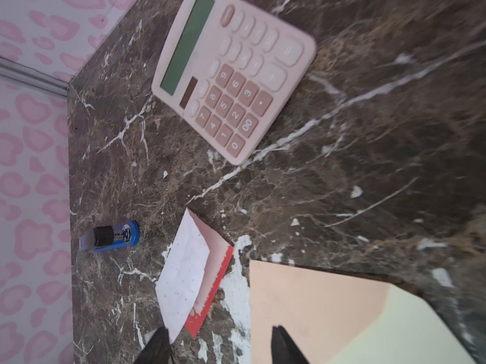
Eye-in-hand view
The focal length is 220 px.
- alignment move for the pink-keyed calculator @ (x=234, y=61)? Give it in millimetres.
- right by 18 millimetres, up by 101 millimetres
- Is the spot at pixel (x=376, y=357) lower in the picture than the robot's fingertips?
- yes
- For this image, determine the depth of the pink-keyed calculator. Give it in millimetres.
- 212 millimetres
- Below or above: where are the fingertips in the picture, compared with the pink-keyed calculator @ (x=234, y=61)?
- below
